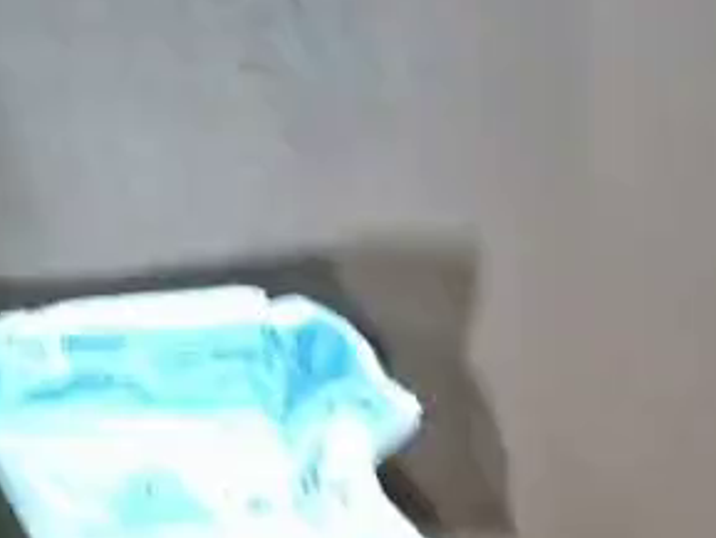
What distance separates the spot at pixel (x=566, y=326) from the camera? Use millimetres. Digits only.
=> 279
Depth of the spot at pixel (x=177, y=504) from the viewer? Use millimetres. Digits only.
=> 377
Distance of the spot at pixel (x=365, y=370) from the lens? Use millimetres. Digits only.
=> 306
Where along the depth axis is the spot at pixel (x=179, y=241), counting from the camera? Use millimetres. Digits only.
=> 318
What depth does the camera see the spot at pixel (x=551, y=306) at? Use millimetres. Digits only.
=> 278
